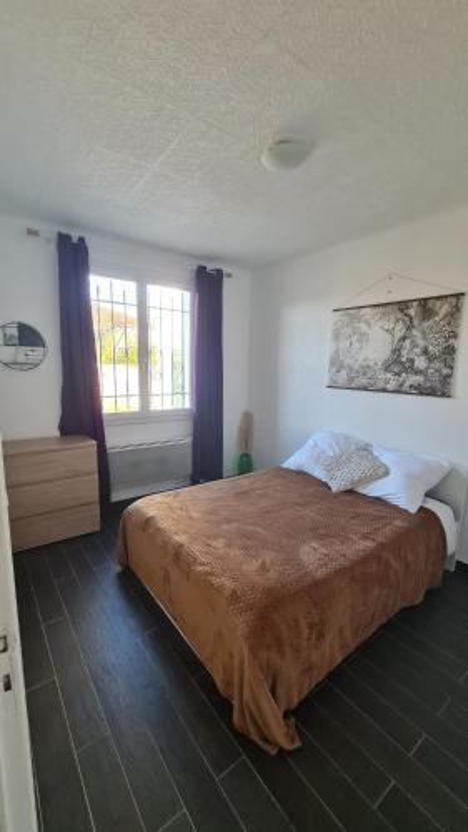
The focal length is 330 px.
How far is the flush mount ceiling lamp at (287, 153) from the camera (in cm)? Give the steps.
Opposite edges: (263, 153), (311, 153)
True size ≈ 24.4 cm
Size in the image = 311 - 263 = 48 px
Distance from the camera = focal length * true size / size in the image = 330 * 24.4 / 48 = 167.7 cm
